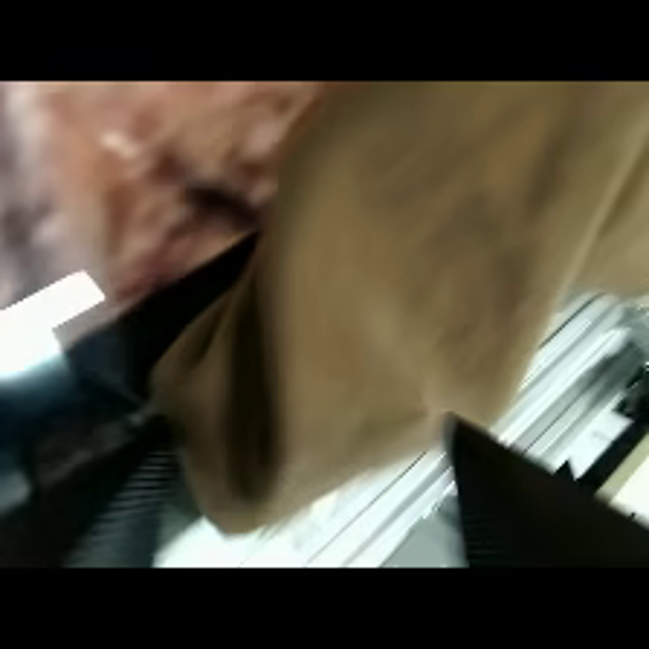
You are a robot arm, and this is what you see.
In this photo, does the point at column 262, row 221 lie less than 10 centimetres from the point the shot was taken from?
No

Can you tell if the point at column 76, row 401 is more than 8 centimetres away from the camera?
Yes

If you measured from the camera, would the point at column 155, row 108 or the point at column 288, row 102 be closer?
The point at column 155, row 108

